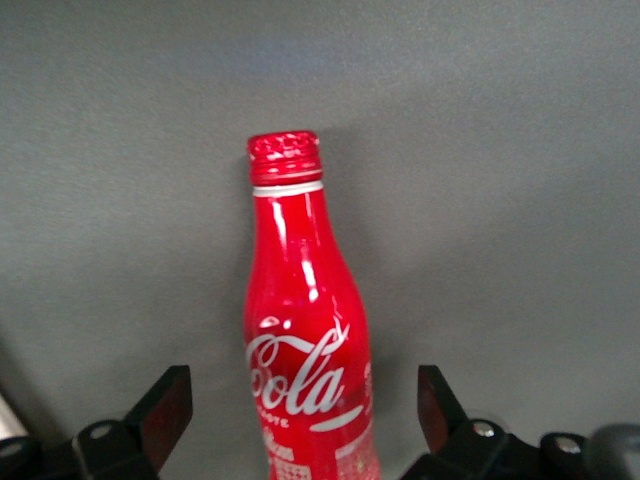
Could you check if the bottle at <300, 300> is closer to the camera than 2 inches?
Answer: no
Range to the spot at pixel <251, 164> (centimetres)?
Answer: 14 centimetres
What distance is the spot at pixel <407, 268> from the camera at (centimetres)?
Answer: 18 centimetres
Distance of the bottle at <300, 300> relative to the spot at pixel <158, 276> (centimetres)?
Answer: 8 centimetres
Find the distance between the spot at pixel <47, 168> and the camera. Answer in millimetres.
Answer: 158 millimetres
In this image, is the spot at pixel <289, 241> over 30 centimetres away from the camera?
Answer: no
